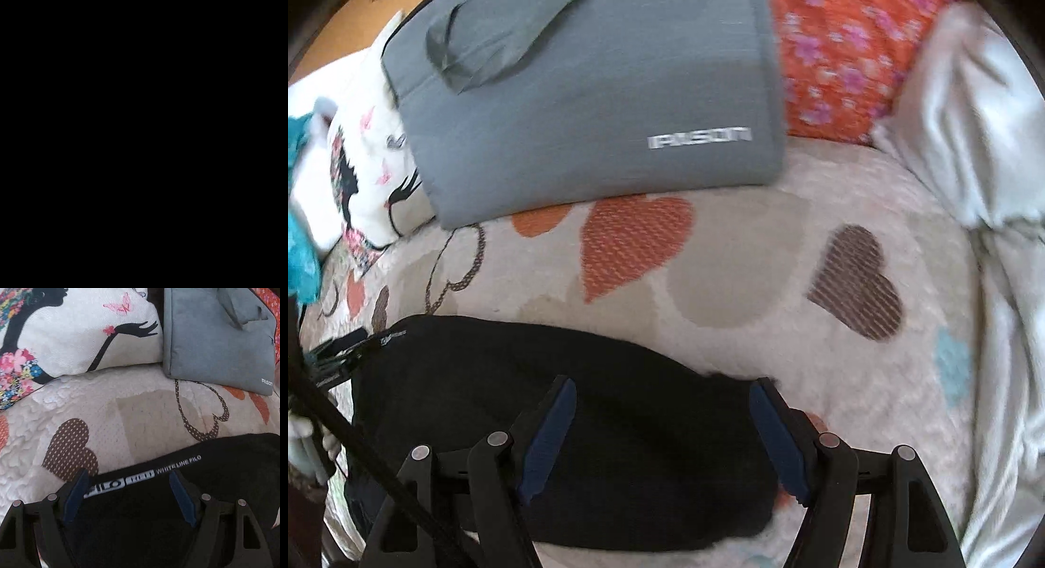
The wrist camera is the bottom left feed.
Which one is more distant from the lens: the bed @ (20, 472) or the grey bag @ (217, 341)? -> grey bag
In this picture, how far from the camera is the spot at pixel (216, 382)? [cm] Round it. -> 22
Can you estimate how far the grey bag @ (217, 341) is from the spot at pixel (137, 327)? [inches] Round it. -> 6
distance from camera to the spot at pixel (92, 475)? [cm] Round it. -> 13
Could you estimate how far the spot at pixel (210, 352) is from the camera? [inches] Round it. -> 7
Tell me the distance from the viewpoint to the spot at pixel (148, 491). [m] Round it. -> 0.12
